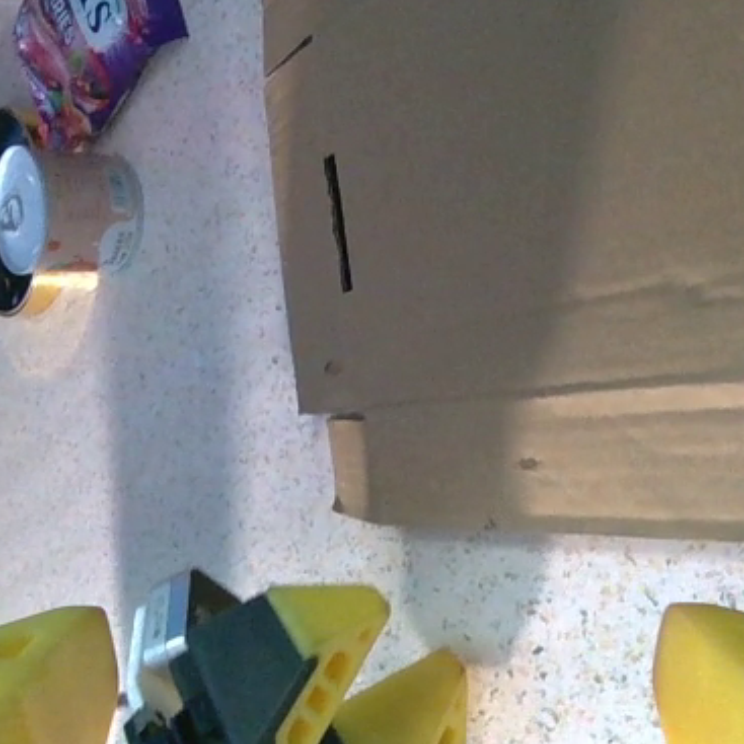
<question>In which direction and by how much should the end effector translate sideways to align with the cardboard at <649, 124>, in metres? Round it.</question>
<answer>Close to 0.08 metres right.</answer>
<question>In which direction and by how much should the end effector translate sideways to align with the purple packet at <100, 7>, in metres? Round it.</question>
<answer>Close to 0.16 metres left.</answer>
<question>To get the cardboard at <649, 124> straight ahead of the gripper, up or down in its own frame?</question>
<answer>It's up.</answer>
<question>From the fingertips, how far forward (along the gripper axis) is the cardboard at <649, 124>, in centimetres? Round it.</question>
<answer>I'd say 19 centimetres.</answer>
